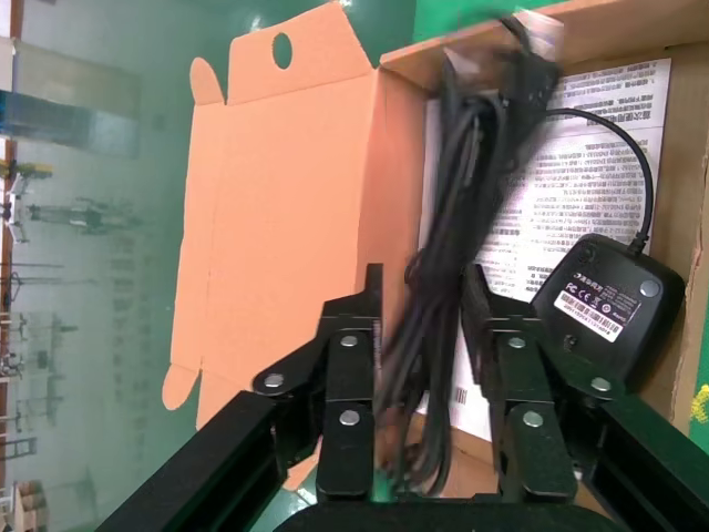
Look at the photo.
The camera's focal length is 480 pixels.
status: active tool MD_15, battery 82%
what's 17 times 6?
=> it's 102
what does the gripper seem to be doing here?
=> it looks like it's packing a bundled cable into a cardboard box or taking it out.
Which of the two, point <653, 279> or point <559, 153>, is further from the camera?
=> point <559, 153>
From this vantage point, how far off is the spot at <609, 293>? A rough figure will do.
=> 192 mm
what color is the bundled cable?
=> the bundled cable is black.
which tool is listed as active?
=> the active tool is MD_15.
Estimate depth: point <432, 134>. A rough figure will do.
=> 295 mm
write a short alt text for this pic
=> a black robot gripper holds a bundle of cable over an open cardboard box with printed paper and a black device inside.
